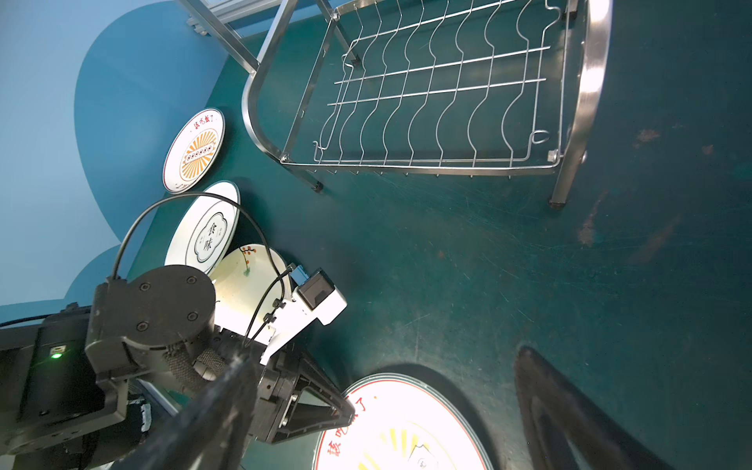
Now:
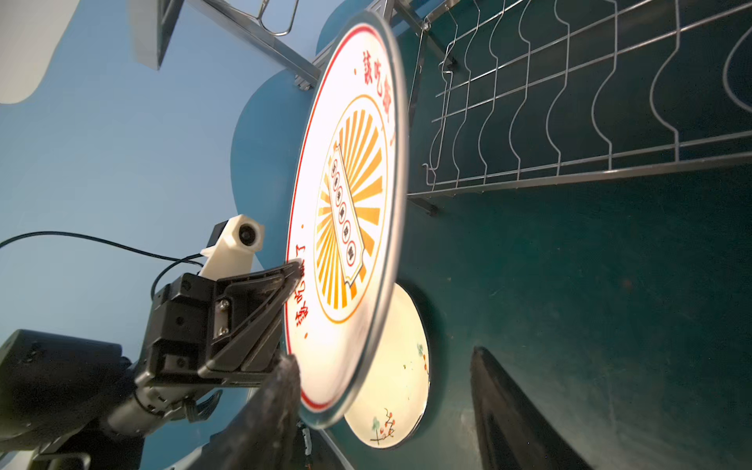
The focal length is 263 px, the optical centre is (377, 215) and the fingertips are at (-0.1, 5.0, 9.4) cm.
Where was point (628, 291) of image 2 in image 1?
[440, 260]
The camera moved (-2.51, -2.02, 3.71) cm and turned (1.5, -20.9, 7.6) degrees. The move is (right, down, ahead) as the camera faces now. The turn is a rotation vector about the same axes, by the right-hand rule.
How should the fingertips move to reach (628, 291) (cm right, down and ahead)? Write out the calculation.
Same point in image 1: (440, 260)
Lens distortion: small
Corrected for the turn = (440, 260) rotated by (-1.5, 20.9, -7.6) degrees = (565, 259)
Disparity in x = 565 - 628 = -63 px
Pixels from centre = 565 - 377 = 188 px
Depth = (focal length · move right - pixels from centre · move ahead) / disparity = (263 · (-2.51) - 188 · 3.71) / (-63) = (-660.13 - 697.48) / (-63) = -1357.61 / (-63) = 21.5 cm
Right of the camera ≈ 20.5 cm
Down from the camera ≈ 6.0 cm
Offset = (right, down, depth) - fingertips = (20.5, 6.0, 21.5) - (-0.1, 5.0, 9.4) = (20.6, 1.0, 12.1) cm
Is that point where the fingertips would close? no
